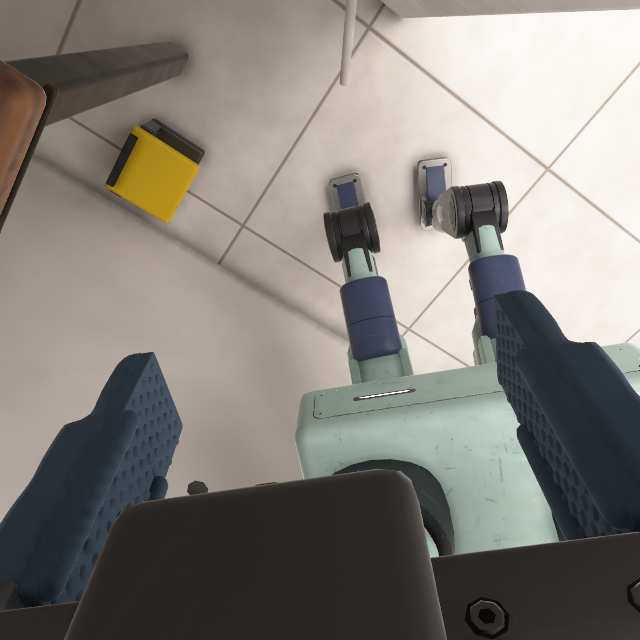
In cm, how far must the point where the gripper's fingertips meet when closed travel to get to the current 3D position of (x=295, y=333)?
115.1

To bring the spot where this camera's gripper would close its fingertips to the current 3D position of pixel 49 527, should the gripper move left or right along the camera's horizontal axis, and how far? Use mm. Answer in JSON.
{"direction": "left", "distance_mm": 52}

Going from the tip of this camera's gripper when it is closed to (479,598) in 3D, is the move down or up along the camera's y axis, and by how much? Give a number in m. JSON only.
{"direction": "down", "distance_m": 0.020}

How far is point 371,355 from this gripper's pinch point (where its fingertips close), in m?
0.60

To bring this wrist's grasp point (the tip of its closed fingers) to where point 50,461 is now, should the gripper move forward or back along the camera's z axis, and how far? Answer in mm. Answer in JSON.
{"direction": "back", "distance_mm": 40}

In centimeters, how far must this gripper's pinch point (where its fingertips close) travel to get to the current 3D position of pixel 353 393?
44.4

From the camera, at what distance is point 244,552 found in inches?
1.91

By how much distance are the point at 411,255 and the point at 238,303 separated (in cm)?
43.4

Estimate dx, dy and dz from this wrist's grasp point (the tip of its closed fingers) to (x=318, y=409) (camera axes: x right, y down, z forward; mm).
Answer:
(-4, 82, 419)

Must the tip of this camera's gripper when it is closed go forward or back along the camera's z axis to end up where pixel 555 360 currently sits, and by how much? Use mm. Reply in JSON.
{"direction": "back", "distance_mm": 42}

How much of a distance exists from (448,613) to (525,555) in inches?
0.49

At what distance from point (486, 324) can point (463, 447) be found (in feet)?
0.84

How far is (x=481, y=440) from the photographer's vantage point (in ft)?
1.76

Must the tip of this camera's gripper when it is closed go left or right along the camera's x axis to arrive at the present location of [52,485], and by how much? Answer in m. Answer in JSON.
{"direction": "left", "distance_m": 0.056}

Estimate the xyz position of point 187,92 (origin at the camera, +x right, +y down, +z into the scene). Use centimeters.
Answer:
(-28.0, -48.1, 115.7)

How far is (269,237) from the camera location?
4.300ft

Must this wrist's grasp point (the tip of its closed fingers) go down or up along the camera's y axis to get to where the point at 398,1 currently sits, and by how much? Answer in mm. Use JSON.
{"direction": "up", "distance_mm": 532}

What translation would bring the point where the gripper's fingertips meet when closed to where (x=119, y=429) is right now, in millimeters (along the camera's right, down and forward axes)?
(-48, 12, -32)

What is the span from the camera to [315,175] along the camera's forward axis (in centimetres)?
124.0

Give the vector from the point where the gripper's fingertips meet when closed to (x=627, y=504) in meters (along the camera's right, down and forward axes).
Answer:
(0.044, 0.015, -0.075)
